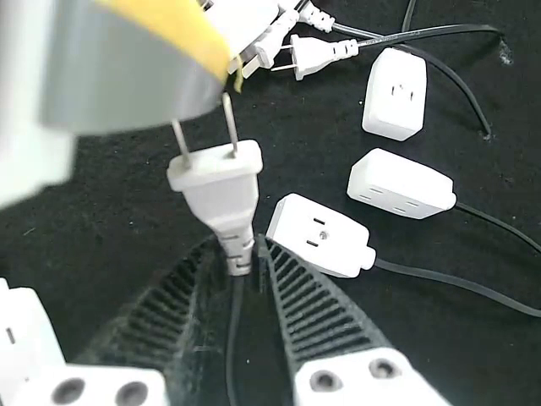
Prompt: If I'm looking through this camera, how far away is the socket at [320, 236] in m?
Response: 0.192

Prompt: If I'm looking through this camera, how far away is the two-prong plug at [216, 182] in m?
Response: 0.102

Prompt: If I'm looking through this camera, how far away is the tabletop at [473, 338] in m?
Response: 0.213

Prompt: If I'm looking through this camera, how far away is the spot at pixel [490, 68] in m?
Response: 0.257

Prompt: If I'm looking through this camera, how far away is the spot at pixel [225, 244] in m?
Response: 0.118

